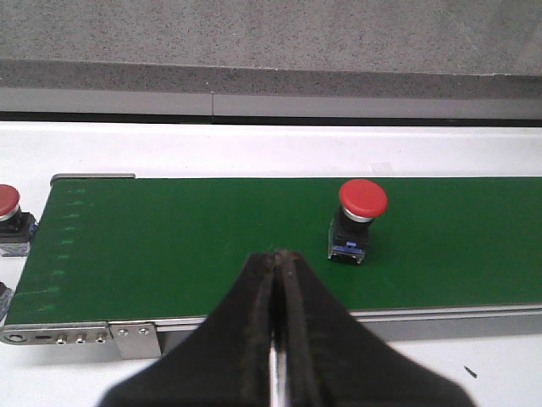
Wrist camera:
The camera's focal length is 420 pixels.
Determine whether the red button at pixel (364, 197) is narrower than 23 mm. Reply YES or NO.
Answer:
NO
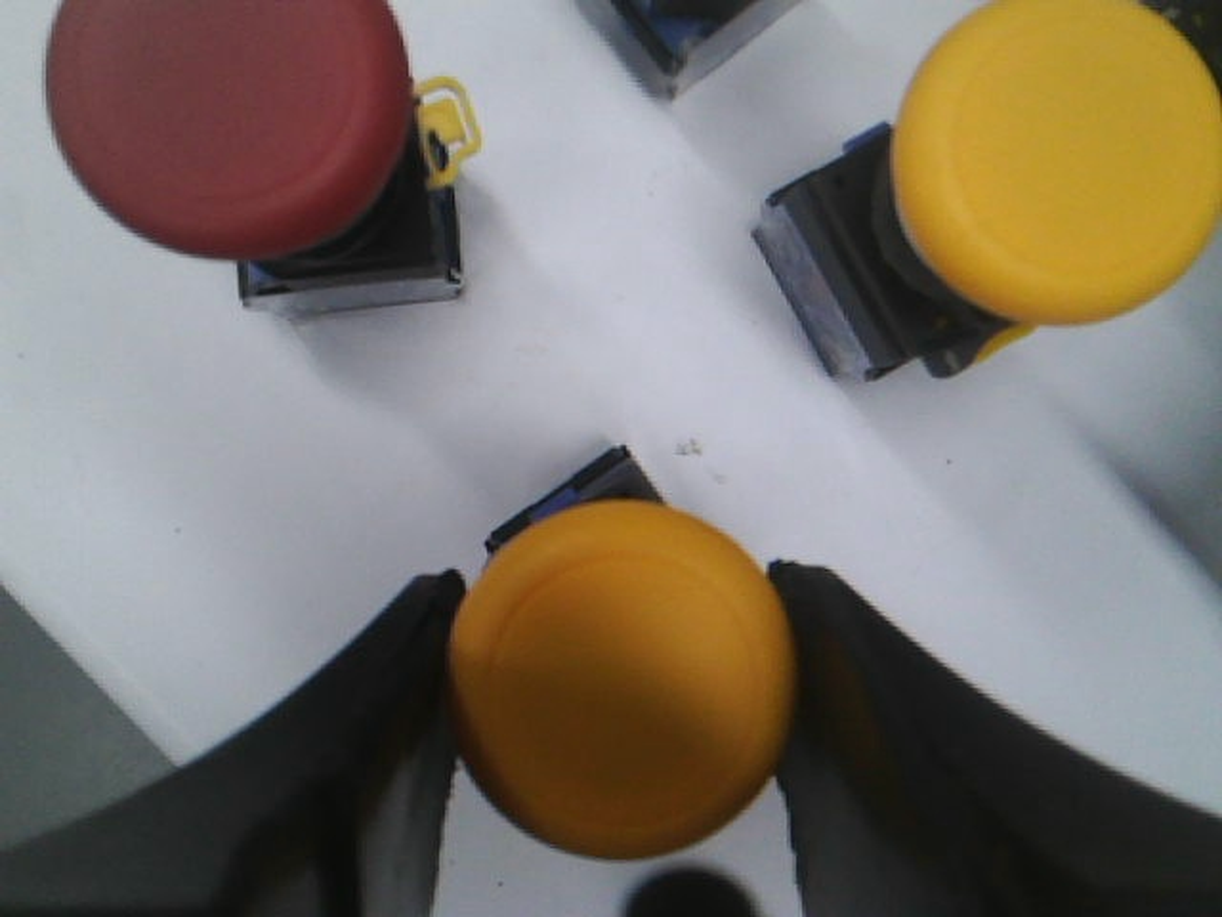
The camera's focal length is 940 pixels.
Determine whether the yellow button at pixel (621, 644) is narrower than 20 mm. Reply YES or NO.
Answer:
NO
